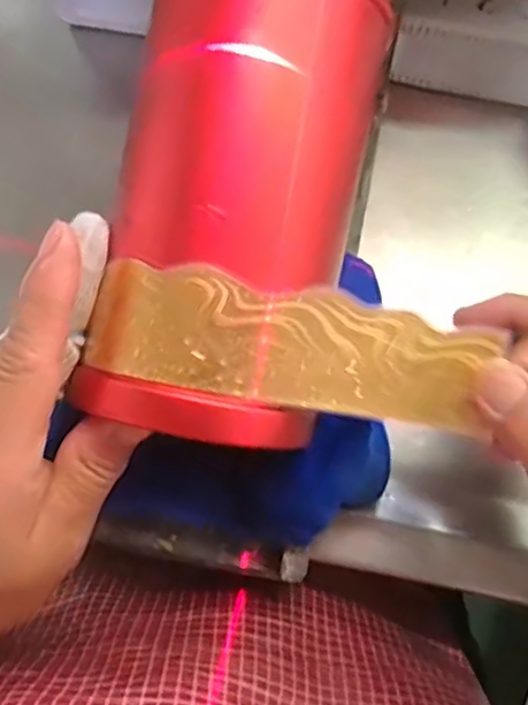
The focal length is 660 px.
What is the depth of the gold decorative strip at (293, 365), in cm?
22.6
